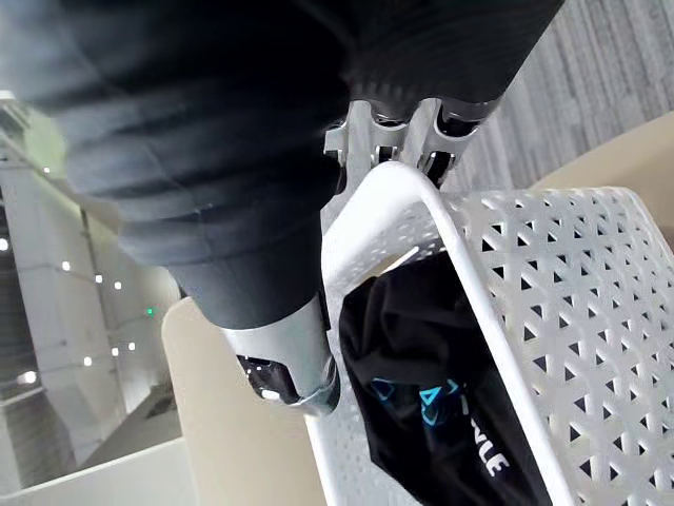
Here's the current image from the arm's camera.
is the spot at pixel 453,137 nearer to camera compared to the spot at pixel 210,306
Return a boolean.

False

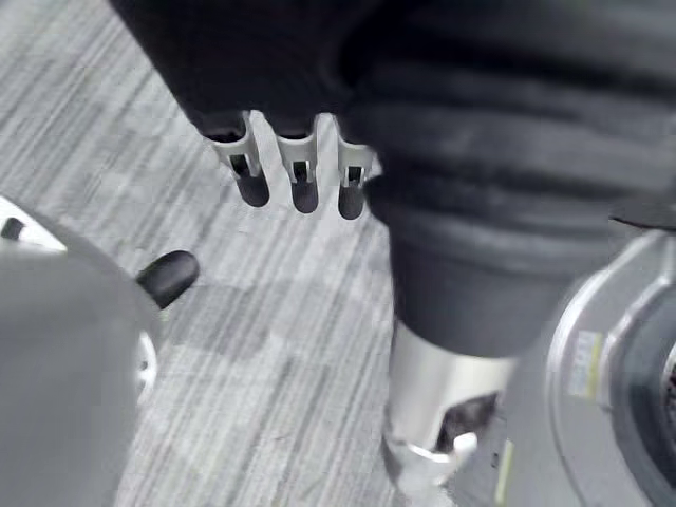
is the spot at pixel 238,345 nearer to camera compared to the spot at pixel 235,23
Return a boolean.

False

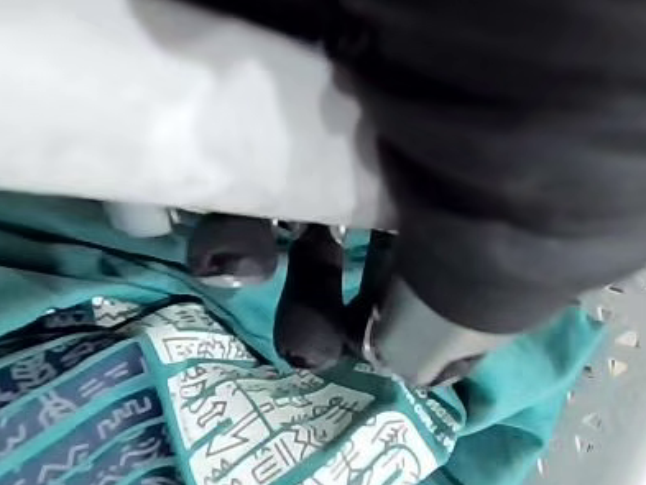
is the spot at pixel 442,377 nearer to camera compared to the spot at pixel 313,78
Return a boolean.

False

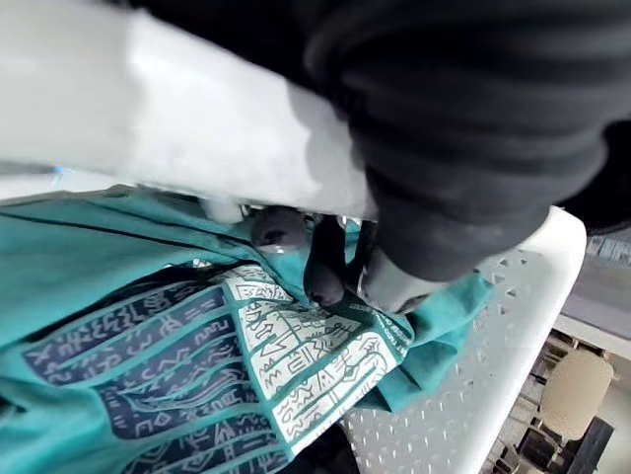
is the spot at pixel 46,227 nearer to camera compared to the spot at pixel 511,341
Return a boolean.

True

